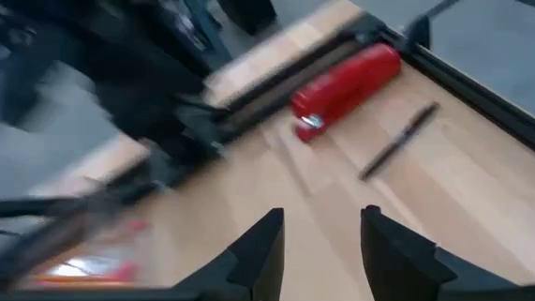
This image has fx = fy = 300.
the red stapler horizontal side vs hand = right
the red stapler offset from fingertips along pointing direction (centimetres) = 33.5
